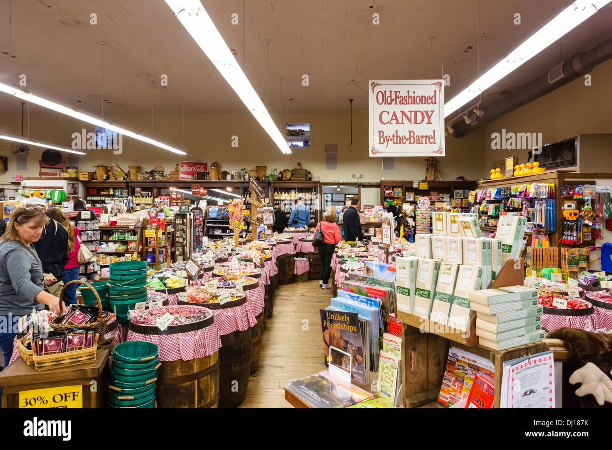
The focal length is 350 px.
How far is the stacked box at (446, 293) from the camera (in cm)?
169.8
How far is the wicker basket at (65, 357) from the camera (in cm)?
196.7
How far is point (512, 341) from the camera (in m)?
1.521
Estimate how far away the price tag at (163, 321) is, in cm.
242.6
